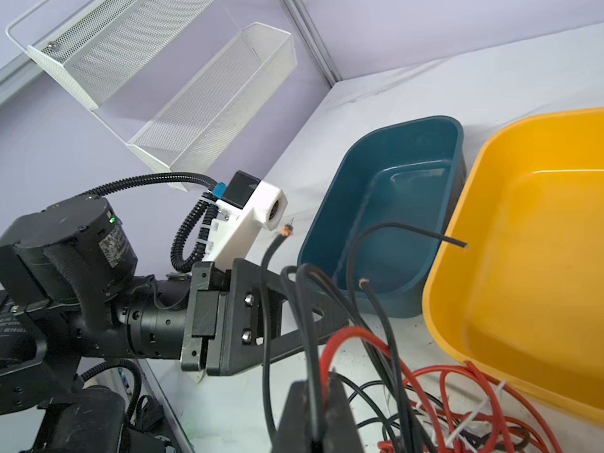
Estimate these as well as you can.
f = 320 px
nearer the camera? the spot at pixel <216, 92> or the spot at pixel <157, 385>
the spot at pixel <157, 385>
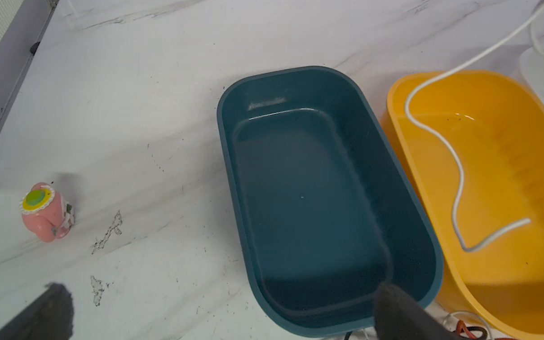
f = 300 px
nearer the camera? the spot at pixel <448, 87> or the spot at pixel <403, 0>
the spot at pixel <448, 87>
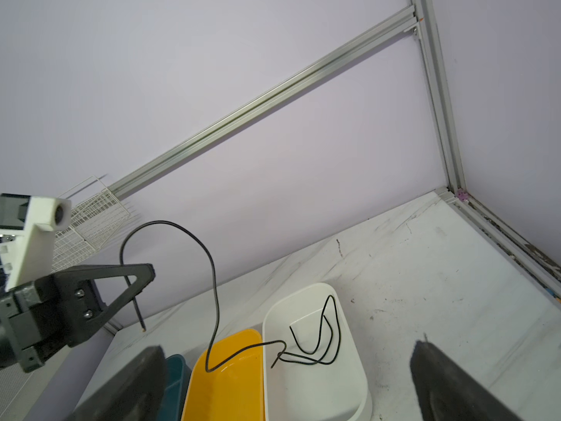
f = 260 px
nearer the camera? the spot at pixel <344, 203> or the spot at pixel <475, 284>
the spot at pixel <475, 284>
